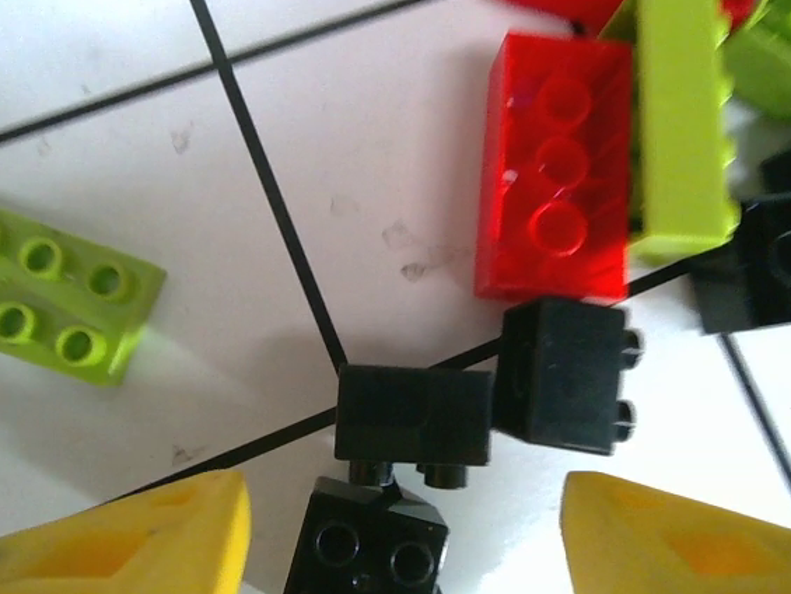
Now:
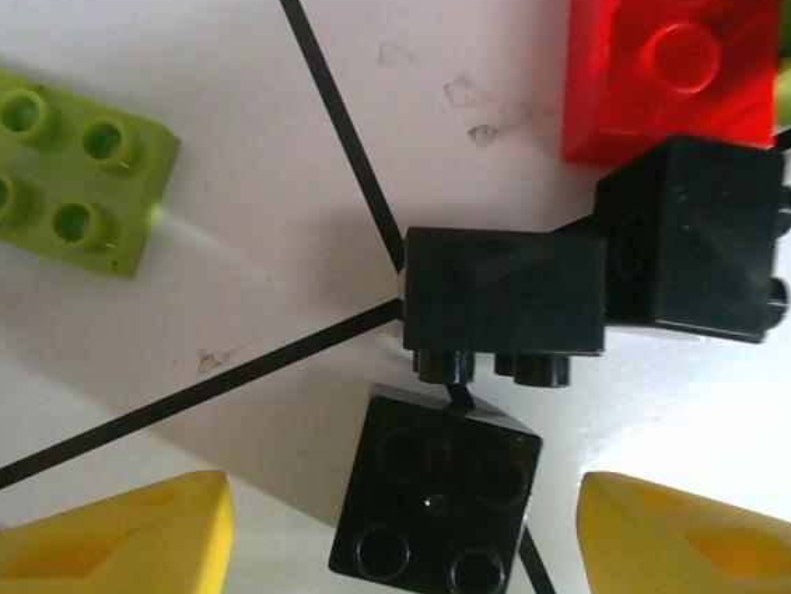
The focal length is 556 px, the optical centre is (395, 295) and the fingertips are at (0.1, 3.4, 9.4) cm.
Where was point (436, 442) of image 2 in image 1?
[362, 531]
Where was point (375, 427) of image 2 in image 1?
[314, 519]
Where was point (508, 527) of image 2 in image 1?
out of view
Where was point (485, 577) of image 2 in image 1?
out of view
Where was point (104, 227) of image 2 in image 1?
[101, 348]
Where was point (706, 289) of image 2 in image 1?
[567, 413]
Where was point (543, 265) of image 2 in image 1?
[444, 397]
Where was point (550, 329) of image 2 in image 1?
[449, 447]
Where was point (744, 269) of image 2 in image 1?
[595, 398]
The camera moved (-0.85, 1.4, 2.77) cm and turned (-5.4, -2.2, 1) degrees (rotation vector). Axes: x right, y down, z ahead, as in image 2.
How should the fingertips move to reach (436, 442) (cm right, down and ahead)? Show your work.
In image 1: (362, 531)
Lens distortion: small
Without the rotation = (362, 531) rotated by (5.4, 2.2, -1) degrees = (388, 471)
Parallax in x = 388 - 436 = -48 px
Pixels from centre = 388 - 395 = -7 px
Depth = (focal length * move right - pixels from centre * move ahead) / parallax = (556 * (-0.85) - (-7) * 2.77) / (-48) = (-472.6 - (-19.39)) / (-48) = -453.21 / (-48) = 9.4 cm
Right of the camera = (x - centre x) * depth / focal length = (436 - 395) * 9.4 / 556 = 0.7 cm
Down from the camera = (y - centre y) * depth / focal length = (442 - 295) * 9.4 / 556 = 2.5 cm
From the fingertips = (right, down, depth) - fingertips = (0.7, 2.5, 9.4) - (0.1, 3.4, 9.4) = (0.6, -0.9, 0.0) cm
Between the fingers? yes
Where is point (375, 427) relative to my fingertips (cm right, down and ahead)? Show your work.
In image 1: (314, 519)
Lens distortion: small
Without the rotation = (314, 519) rotated by (5.4, 2.2, -1) degrees = (341, 460)
Parallax in x = 341 - 375 = -34 px
Pixels from centre = 341 - 395 = -54 px
Depth = (focal length * move right - pixels from centre * move ahead) / parallax = (556 * (-0.85) - (-54) * 2.77) / (-34) = (-472.6 - (-149.58)) / (-34) = -323.02 / (-34) = 9.5 cm
Right of the camera = (x - centre x) * depth / focal length = (375 - 395) * 9.5 / 556 = -0.3 cm
Down from the camera = (y - centre y) * depth / focal length = (427 - 295) * 9.5 / 556 = 2.3 cm
From the fingertips = (right, down, depth) - fingertips = (-0.3, 2.3, 9.5) - (0.1, 3.4, 9.4) = (-0.4, -1.1, 0.1) cm
Between the fingers? maybe
